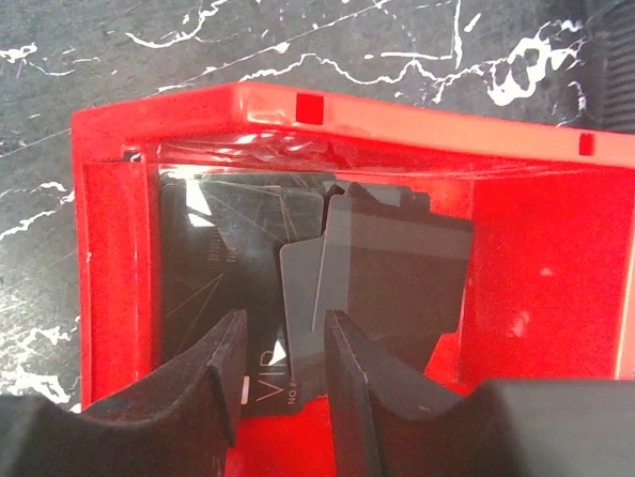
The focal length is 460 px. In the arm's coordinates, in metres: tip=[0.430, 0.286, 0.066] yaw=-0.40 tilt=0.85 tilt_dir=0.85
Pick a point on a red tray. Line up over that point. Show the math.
Red tray: pixel (371, 112)
Going straight down, the gripper lands at: (265, 309)
Gap right in the image ≈ 0.006 m
Gap up in the image ≈ 0.057 m
Image right, in the arm's axes = (cos(yaw), sin(yaw)) = (cos(-0.40), sin(-0.40)) = (0.921, -0.389)
Image up, in the arm's axes = (-sin(yaw), cos(yaw)) = (0.389, 0.921)
Move = gap right × image right + gap up × image up = 0.006 × (0.921, -0.389) + 0.057 × (0.389, 0.921) = (0.028, 0.050) m
Target = tip + move = (0.430, 0.286) + (0.028, 0.050) = (0.458, 0.336) m
Length of the move = √(0.028² + 0.050²) = 0.057 m
Lined up before moving (within 0.02 m)? 0.057 ≥ 0.02, so no
